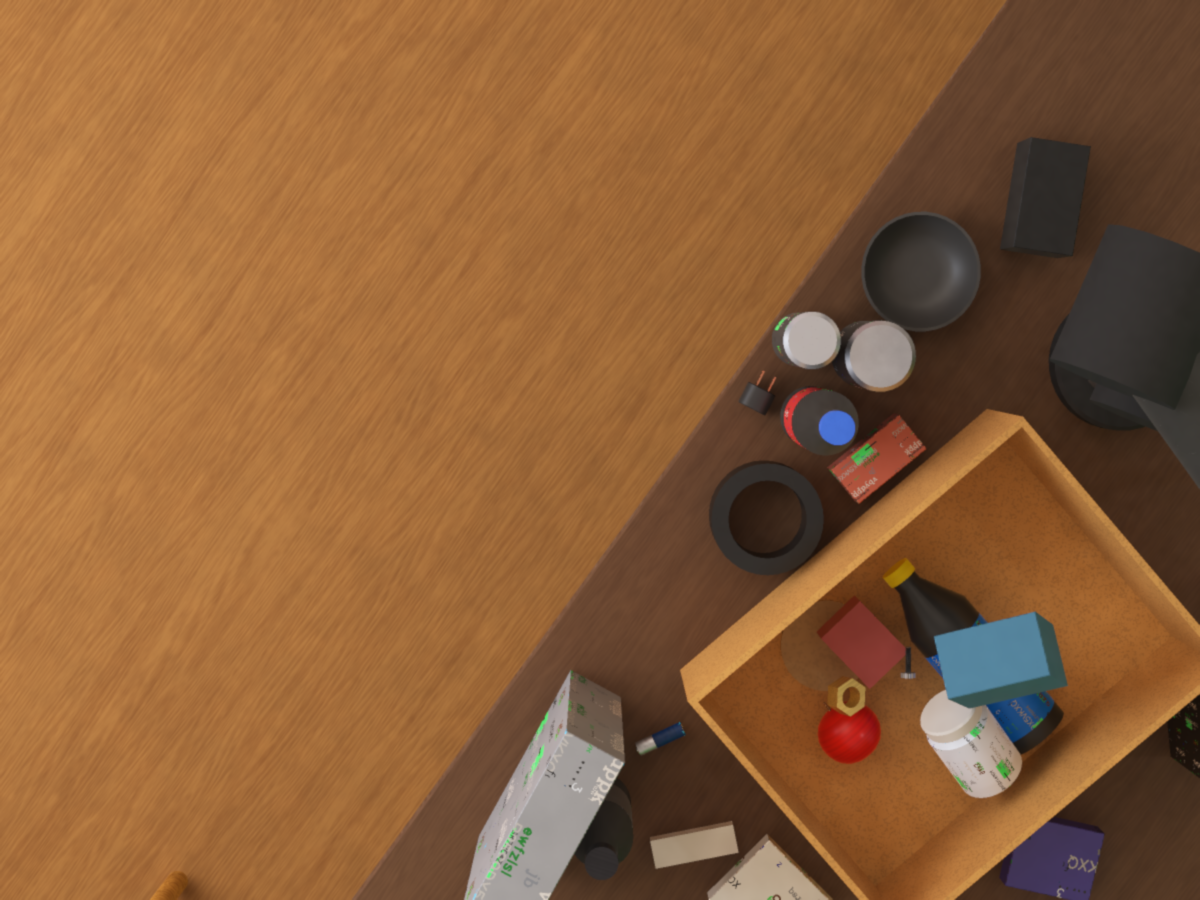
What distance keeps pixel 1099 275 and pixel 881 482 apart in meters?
0.497

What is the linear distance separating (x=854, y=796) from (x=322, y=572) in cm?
95.0

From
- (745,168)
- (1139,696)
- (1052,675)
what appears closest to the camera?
(1052,675)

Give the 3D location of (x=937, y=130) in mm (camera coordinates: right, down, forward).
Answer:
(332, -314, 2001)

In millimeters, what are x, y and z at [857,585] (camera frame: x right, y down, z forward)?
(256, 135, 2026)

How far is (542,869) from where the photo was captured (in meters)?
1.735

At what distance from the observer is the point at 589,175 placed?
106.17 inches

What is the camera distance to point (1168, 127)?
6.565ft

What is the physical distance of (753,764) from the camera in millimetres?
1881

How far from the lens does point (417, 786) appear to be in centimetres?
274.7

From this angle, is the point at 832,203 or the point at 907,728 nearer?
the point at 907,728

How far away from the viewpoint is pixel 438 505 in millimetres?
2723

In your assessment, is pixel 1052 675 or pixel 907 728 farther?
pixel 907 728

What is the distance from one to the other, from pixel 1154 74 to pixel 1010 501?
44.2cm

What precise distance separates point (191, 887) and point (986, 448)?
141.0cm

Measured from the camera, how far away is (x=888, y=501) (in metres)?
1.982

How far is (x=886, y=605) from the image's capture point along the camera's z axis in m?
2.027
